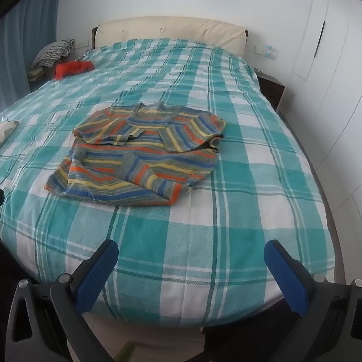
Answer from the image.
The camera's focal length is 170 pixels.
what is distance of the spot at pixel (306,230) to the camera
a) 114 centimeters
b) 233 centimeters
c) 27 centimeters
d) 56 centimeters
c

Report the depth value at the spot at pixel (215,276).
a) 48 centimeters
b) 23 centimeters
b

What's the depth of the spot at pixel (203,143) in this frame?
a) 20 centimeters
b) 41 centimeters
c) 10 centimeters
b

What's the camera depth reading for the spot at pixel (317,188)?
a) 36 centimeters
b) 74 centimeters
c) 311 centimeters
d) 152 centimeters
a

